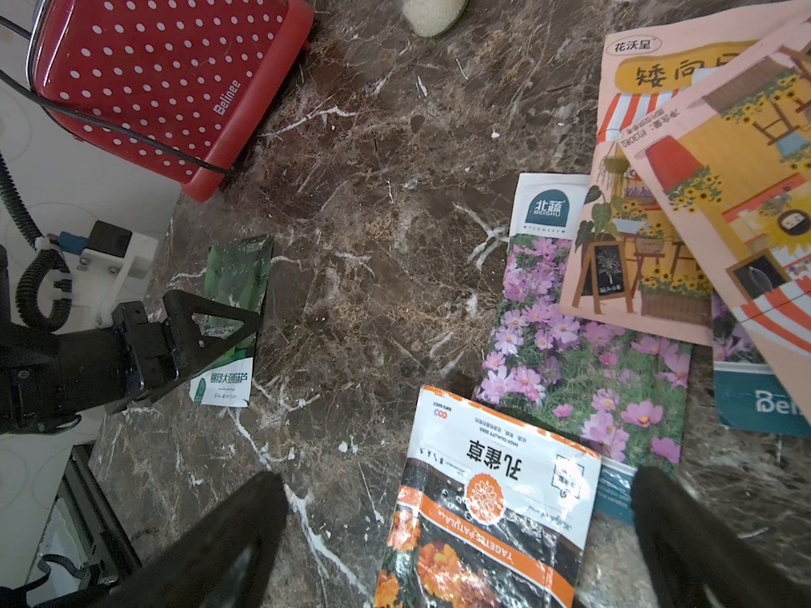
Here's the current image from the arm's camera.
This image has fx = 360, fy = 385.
What is the fingertip distance to the white bracket at (140, 255)? Answer: 0.368 metres
